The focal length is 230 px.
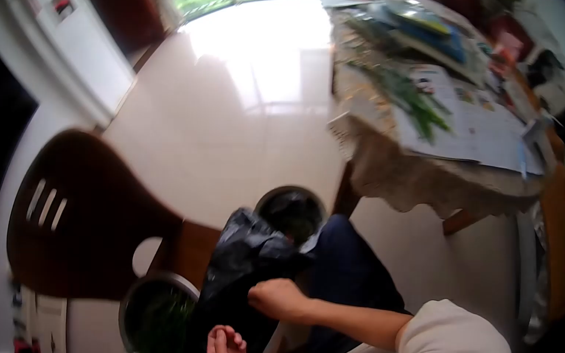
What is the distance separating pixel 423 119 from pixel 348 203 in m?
0.39

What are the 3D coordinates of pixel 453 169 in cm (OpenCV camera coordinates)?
(30.3, -1.7, 31.9)

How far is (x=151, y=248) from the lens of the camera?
0.64 meters

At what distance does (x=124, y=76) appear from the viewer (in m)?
1.51

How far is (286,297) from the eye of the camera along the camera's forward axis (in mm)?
330

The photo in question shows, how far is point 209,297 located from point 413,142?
0.48m

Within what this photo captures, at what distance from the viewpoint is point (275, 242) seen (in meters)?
0.44

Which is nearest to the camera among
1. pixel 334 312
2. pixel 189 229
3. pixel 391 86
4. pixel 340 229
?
pixel 334 312

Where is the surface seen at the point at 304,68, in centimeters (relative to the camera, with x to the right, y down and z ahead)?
(36.8, -175.5, 337.6)

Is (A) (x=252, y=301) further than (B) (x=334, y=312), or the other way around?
(A) (x=252, y=301)

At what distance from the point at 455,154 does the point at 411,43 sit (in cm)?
30.6

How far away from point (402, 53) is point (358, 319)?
566 millimetres

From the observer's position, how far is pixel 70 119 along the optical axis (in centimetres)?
111.5

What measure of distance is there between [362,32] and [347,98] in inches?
10.87

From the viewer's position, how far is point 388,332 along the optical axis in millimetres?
266

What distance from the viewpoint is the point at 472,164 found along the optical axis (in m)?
0.32

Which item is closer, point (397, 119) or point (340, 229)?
point (397, 119)

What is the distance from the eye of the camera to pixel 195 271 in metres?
0.51

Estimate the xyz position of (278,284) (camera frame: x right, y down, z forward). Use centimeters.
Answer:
(-0.5, 18.5, 35.9)

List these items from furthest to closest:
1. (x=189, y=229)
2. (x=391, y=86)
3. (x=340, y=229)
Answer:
(x=189, y=229), (x=340, y=229), (x=391, y=86)

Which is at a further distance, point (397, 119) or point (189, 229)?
point (189, 229)

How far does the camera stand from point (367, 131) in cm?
38.9

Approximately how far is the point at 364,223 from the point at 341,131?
2.849 feet
